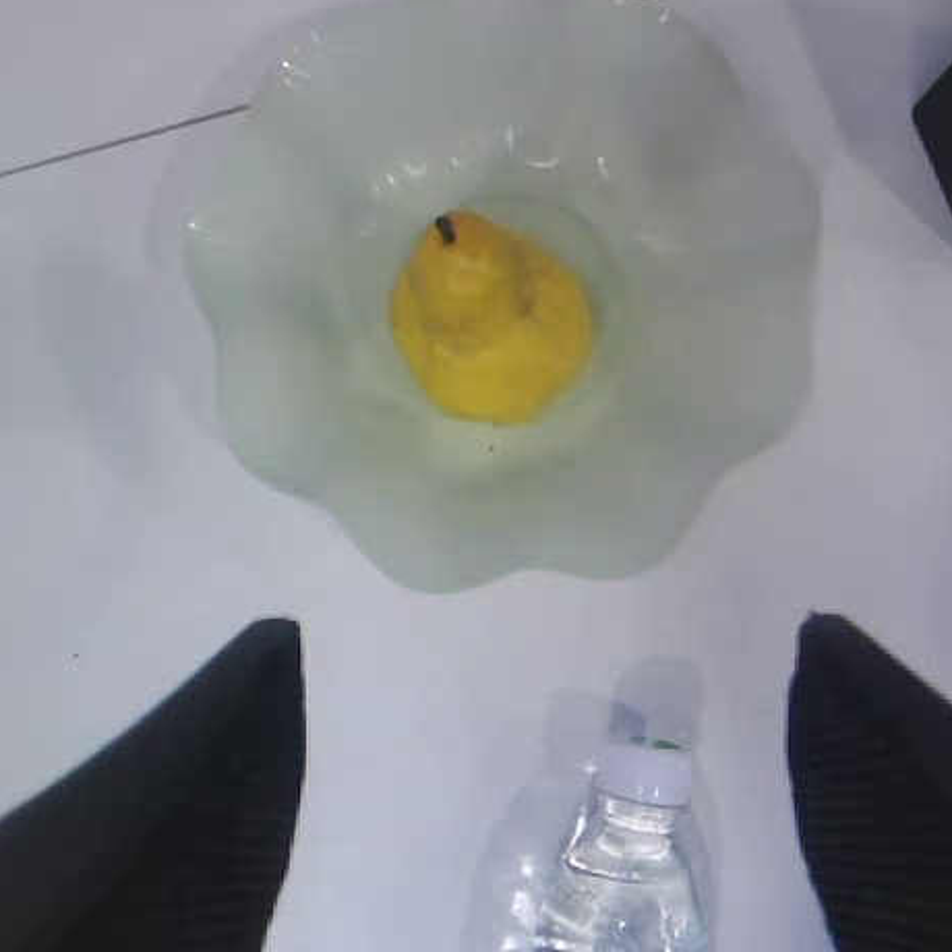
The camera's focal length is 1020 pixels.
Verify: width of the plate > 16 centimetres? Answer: Yes.
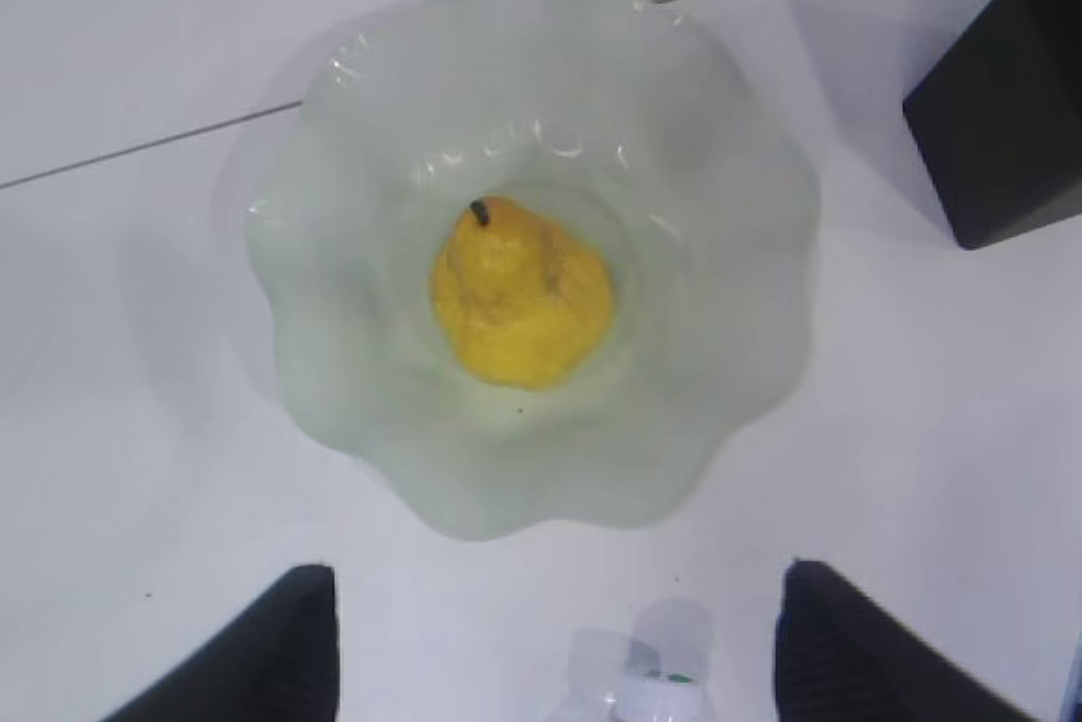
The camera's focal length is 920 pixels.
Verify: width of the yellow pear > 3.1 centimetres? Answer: Yes.
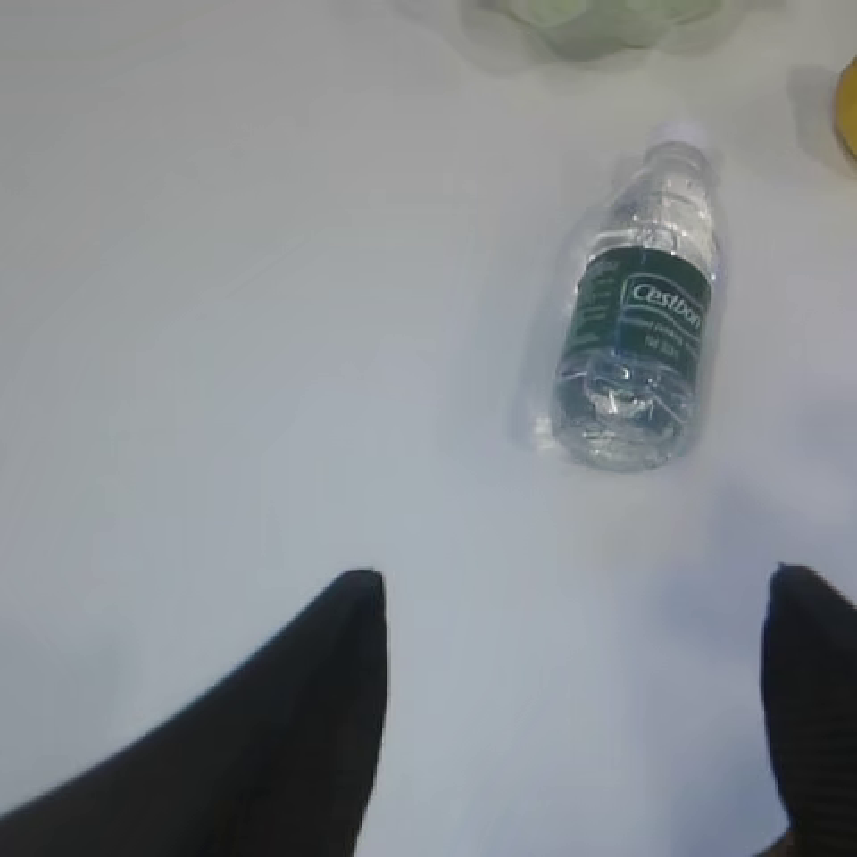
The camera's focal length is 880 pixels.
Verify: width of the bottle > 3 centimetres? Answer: Yes.
